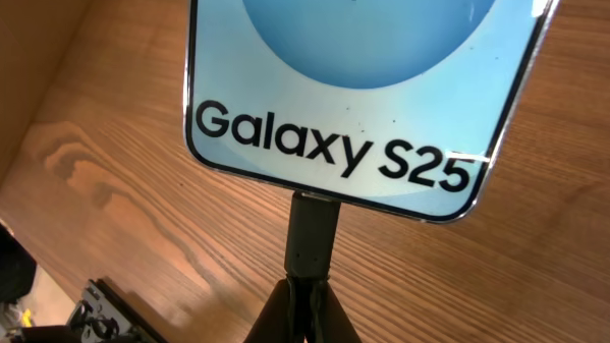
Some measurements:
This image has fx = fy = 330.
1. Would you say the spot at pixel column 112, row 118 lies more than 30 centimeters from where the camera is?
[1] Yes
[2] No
1
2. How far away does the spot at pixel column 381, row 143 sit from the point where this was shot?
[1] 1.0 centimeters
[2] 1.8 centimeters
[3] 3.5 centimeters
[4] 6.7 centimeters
4
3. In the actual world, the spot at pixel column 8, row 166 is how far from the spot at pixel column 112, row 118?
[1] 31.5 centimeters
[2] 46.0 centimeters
1
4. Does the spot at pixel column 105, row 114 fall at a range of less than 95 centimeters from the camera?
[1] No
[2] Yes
2
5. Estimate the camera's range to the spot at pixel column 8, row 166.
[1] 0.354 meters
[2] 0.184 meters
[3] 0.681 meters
3
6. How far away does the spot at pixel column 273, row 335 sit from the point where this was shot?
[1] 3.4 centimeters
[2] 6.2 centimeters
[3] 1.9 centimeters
2
